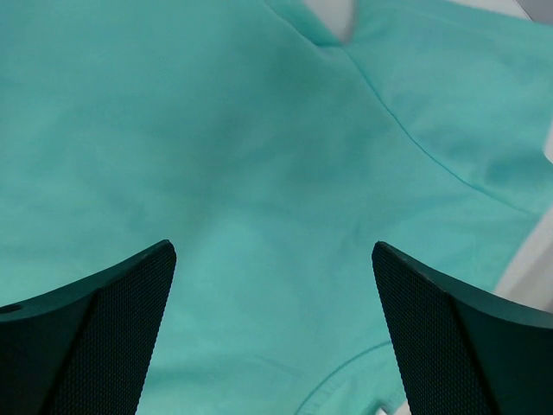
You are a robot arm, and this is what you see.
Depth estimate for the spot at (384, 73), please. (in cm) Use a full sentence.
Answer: In camera coordinates, the spot at (384, 73) has a depth of 21cm.
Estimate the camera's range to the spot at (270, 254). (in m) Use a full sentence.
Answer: The spot at (270, 254) has a depth from the camera of 0.23m.
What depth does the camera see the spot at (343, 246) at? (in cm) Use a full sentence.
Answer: Along the camera's viewing axis, the spot at (343, 246) is 24cm out.
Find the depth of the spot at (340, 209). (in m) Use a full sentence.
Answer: From where the picture was taken, the spot at (340, 209) is about 0.23m away.
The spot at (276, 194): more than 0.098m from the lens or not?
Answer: Yes.
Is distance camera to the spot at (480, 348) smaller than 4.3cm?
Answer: No.
